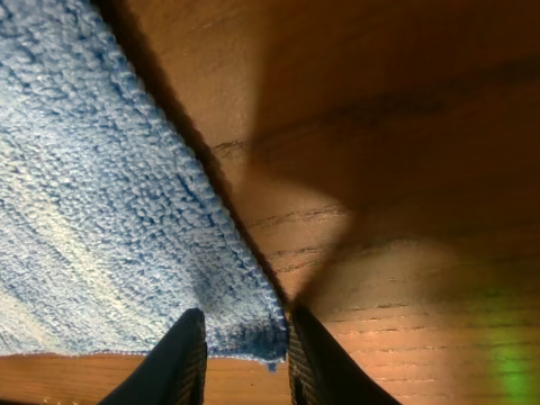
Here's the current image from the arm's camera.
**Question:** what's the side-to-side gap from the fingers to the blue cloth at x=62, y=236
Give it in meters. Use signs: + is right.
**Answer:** -0.047

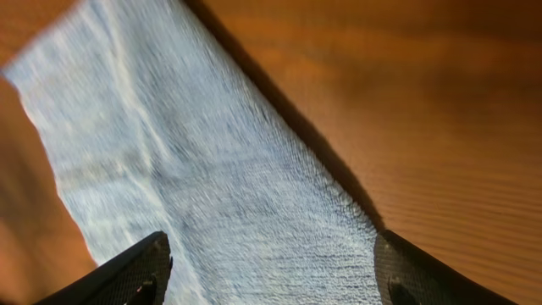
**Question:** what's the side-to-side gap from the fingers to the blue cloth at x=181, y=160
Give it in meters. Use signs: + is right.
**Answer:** -0.065

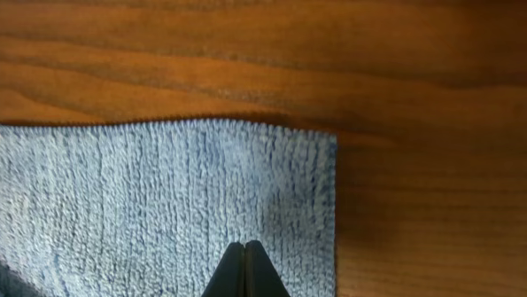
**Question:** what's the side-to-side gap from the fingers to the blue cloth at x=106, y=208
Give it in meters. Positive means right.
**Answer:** -0.061

